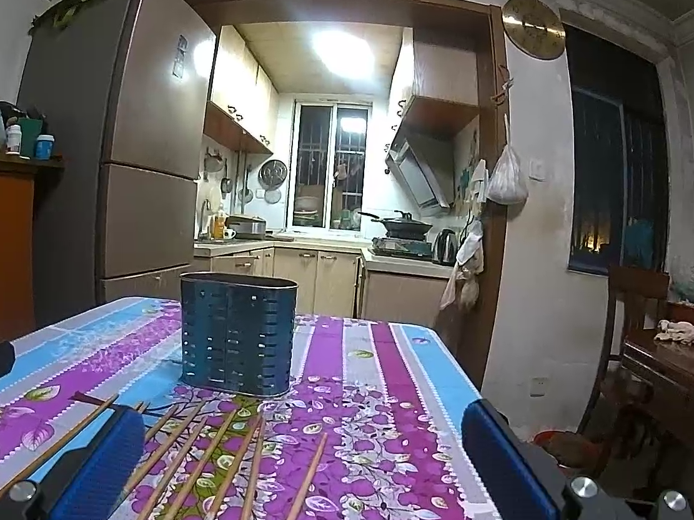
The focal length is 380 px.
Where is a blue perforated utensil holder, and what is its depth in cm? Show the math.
Position in the image: (237, 319)
Endpoints: (182, 330), (292, 339)
Size in the image = √((292 − 182)² + (339 − 330)²) = 110 px
Real size ≈ 13.9 cm
Distance = focal length × real size ÷ size in the image = 380 × 13.9 ÷ 110 = 48.0 cm
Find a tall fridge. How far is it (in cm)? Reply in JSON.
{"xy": [119, 82], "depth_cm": 91.9}
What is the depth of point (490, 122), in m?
1.47
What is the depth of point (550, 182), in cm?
139.4
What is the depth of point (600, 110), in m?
1.34
